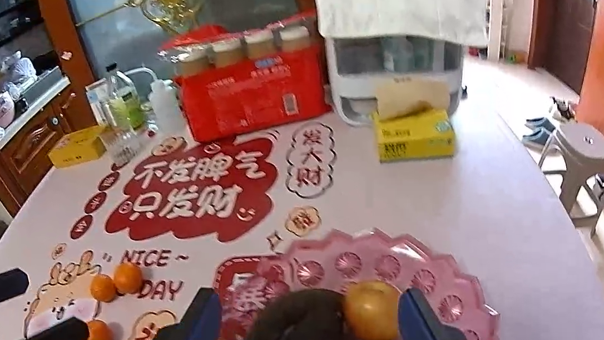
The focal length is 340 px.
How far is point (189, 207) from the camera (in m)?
0.548
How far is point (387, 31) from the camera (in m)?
0.484
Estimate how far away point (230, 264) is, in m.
0.452
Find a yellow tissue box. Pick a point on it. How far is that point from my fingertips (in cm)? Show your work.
Where the fingertips would meet: at (312, 298), depth ≈ 12.9 cm
Yellow tissue box: at (426, 133), depth ≈ 52.3 cm
Ahead = object depth - fingertip depth = 52.3 - 12.9 = 39.4 cm
Right of the fingertips ≈ 19.1 cm
Down from the fingertips ≈ -15.2 cm
Total distance = √(ahead² + right² + down²) = √(39.4² + 19.1² + (-15.2)²) = 46.3 cm
